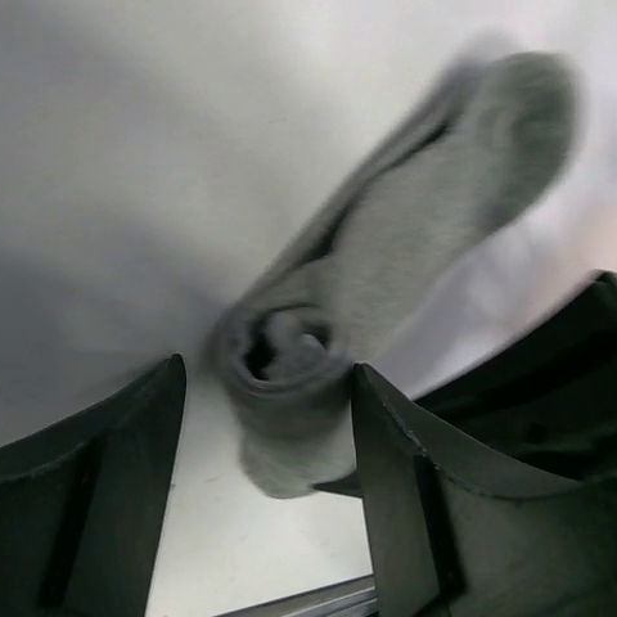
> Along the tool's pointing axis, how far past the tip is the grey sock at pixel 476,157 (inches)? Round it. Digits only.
3
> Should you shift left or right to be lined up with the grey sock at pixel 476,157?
right
